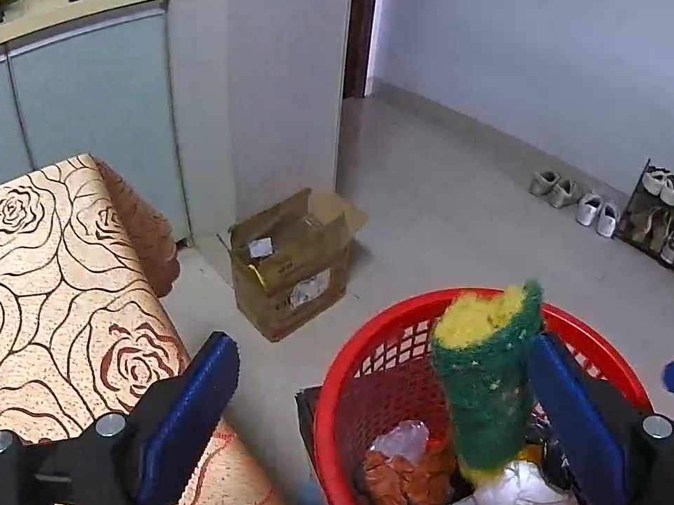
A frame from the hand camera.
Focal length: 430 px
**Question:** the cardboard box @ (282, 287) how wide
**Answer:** Approximately 37.8 centimeters

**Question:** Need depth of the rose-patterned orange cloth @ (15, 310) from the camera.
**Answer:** Approximately 20.4 centimeters

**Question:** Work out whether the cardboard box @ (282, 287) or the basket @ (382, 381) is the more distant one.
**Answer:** The cardboard box

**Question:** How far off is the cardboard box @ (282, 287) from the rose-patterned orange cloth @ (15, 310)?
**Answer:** Approximately 73.5 centimeters

